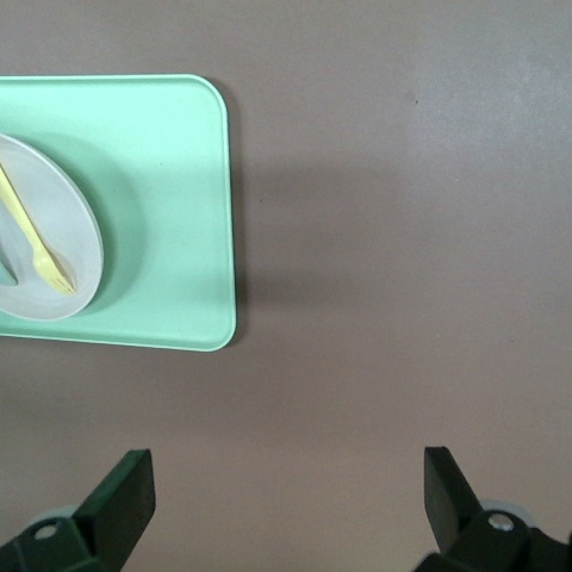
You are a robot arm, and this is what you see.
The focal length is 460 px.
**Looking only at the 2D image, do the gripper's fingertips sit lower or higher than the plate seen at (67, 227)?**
The gripper's fingertips are lower in the 2D image.

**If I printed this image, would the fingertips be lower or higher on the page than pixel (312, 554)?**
In the image, the fingertips appear higher than pixel (312, 554).

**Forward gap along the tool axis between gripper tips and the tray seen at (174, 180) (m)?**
About 0.293 m along the axis.

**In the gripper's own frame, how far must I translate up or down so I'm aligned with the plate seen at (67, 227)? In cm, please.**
Move the gripper 8.6 cm up.

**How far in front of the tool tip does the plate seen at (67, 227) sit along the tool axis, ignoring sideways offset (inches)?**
Approximately 12.5 in.

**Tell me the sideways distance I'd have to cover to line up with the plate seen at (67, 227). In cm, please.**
Estimate: 24.4 cm left.

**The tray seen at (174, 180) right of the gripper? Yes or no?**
no

